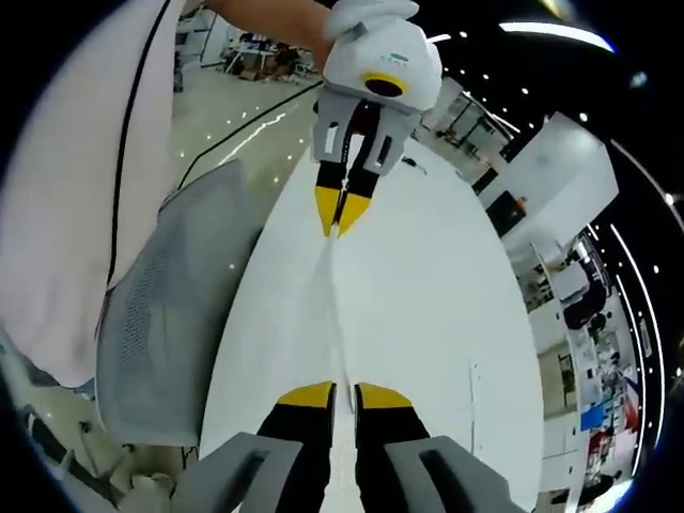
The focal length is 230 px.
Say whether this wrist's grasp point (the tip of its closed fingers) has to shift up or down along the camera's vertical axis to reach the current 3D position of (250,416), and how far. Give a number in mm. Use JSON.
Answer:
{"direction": "down", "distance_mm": 154}

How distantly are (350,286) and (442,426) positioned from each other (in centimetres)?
38.0

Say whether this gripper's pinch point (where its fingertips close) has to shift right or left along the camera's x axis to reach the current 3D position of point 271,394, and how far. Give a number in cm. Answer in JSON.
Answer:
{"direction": "left", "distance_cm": 11.9}

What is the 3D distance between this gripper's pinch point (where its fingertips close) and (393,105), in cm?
18.7

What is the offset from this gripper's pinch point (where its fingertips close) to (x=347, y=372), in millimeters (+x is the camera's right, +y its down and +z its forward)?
(-3, 117, 242)

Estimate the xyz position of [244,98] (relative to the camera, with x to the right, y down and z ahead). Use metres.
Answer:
(-1.718, -3.049, 2.761)

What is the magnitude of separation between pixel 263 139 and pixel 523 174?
3.570 metres

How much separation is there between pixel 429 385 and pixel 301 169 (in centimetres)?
67.0

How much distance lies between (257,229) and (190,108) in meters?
3.586

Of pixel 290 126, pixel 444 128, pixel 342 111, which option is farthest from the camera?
pixel 444 128

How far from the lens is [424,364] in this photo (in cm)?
44.4

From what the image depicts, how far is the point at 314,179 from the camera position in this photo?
62.2 cm

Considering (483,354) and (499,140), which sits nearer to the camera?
(483,354)

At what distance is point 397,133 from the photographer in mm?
155

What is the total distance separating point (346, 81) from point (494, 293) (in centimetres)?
90.3

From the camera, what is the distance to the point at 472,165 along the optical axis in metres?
4.545

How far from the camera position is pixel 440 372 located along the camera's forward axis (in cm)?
45.0

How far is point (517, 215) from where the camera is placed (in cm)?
207.5

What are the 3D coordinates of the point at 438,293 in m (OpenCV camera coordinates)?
(0.267, 0.054, 0.589)

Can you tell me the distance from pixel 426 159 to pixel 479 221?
553mm

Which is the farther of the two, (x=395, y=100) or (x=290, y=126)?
(x=290, y=126)

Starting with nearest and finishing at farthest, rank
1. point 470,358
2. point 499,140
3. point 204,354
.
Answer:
1. point 204,354
2. point 470,358
3. point 499,140

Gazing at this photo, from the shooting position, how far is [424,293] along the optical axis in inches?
22.13

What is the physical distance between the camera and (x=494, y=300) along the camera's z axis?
28.65 inches

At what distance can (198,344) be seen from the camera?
0.913 ft

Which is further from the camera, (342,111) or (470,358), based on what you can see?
(470,358)

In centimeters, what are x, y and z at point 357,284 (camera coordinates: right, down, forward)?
(3.1, 2.3, 48.1)
